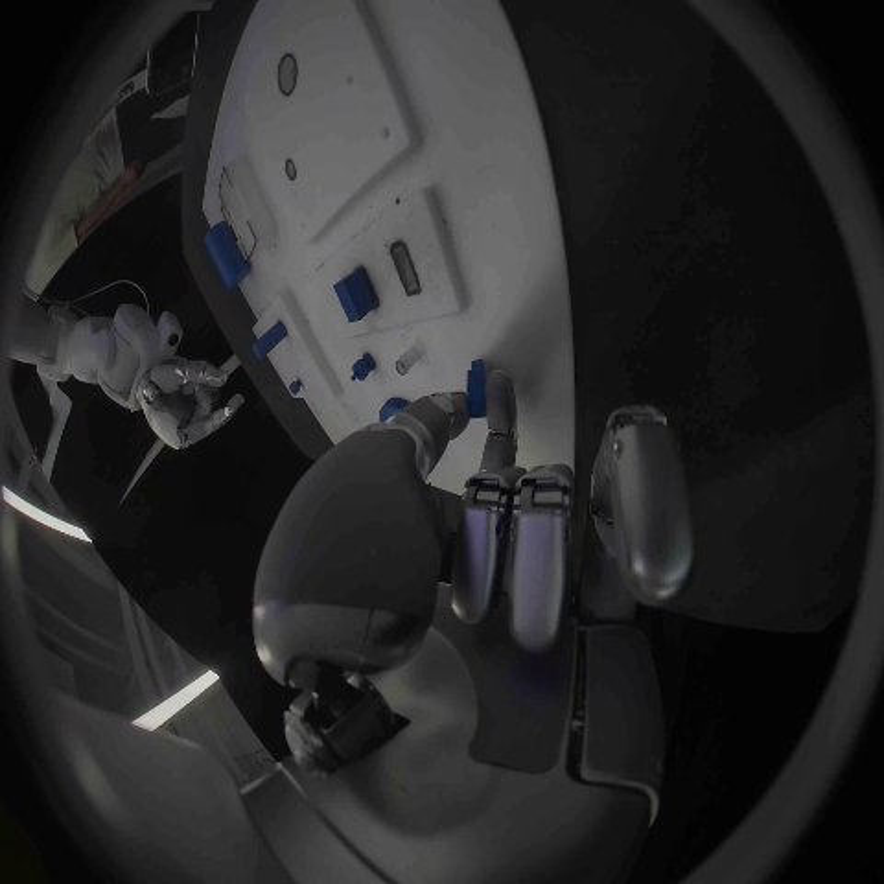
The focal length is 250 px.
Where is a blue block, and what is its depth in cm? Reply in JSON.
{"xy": [354, 293], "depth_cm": 12.7}
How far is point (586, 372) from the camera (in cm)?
11.6
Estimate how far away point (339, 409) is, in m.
0.297
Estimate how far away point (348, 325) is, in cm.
17.1
